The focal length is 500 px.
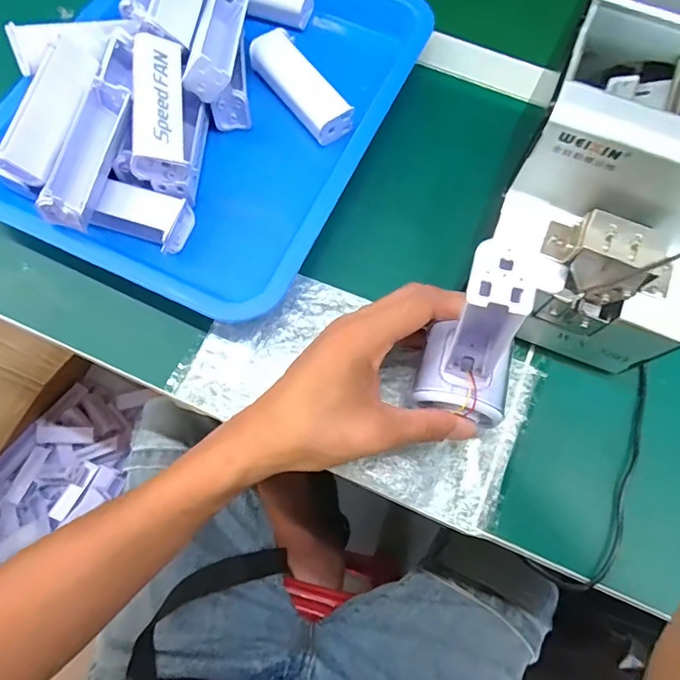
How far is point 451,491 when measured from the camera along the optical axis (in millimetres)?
320

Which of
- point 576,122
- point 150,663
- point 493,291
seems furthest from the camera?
point 150,663

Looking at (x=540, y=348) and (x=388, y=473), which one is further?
(x=540, y=348)

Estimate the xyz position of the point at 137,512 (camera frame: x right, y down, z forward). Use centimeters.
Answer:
(-11.7, 9.9, 28.6)

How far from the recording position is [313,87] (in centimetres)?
39.5

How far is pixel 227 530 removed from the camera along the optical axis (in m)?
0.488

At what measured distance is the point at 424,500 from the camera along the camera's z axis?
0.316 meters

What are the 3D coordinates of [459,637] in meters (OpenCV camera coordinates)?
(0.117, 0.291, 0.485)

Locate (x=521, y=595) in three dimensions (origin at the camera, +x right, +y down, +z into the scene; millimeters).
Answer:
(189, 266, 517)

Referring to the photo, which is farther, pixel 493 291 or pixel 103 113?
pixel 103 113

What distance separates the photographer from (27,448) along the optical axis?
2.931 feet

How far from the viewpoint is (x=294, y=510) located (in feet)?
2.319

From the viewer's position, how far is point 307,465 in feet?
0.923

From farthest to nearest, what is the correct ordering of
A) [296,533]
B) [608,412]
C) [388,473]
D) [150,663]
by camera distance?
[296,533], [150,663], [608,412], [388,473]

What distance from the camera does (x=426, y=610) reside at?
512 mm

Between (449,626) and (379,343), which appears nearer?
(379,343)

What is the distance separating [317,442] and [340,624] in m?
0.319

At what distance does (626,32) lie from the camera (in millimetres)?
282

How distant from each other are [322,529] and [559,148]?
0.628m

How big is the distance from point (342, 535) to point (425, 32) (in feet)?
2.247

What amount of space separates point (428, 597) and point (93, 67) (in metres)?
0.568

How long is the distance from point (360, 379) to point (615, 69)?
0.801 feet

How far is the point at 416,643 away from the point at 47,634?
13.43 inches
